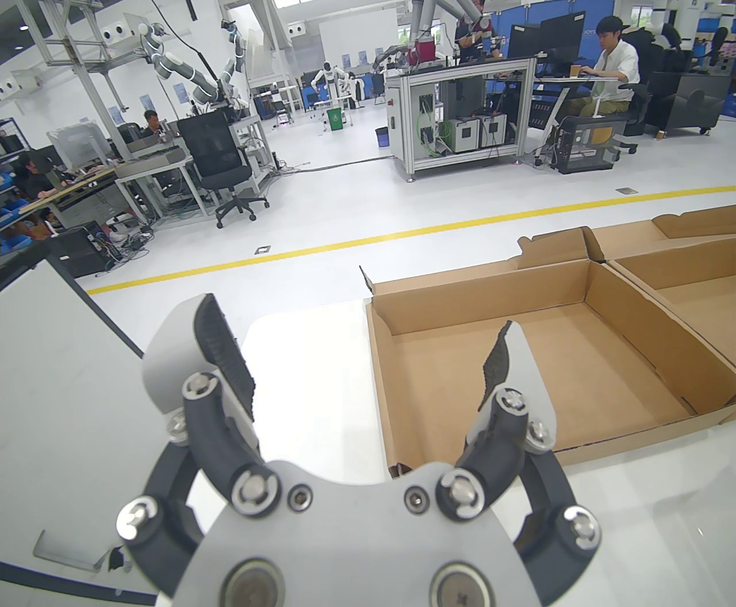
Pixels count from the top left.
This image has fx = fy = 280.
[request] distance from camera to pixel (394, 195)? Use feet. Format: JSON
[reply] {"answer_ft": 8.9}
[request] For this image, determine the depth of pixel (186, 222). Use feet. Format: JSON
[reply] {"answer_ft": 10.5}
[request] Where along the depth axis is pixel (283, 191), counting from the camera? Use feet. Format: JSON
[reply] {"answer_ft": 11.3}
